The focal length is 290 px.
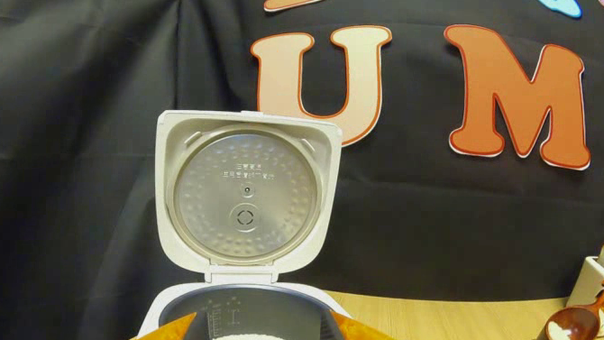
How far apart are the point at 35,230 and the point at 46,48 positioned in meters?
0.488

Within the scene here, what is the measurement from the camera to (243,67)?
74.2 cm

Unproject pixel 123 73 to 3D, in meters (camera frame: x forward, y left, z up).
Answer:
(0.644, 0.474, 0.317)

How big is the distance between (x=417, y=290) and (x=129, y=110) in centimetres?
90.4

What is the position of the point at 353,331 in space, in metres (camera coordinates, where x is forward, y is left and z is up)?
(0.114, -0.027, -0.084)

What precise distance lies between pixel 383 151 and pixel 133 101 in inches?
25.76

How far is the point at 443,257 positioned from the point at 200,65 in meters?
0.890

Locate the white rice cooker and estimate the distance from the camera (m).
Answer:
[245,289], 0.366 m

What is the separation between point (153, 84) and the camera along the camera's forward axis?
73.6cm

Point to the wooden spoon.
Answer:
(573, 326)

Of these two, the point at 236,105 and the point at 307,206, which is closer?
the point at 307,206

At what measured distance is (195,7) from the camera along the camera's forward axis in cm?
82.8

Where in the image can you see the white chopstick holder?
(590,278)

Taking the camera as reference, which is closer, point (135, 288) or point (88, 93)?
point (88, 93)

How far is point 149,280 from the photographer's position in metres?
0.650

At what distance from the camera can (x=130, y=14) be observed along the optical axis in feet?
2.110

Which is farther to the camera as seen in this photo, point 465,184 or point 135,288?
point 135,288

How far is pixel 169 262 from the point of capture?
707 millimetres

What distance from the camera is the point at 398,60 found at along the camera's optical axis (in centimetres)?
54.0

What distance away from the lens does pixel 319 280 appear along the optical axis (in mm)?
675
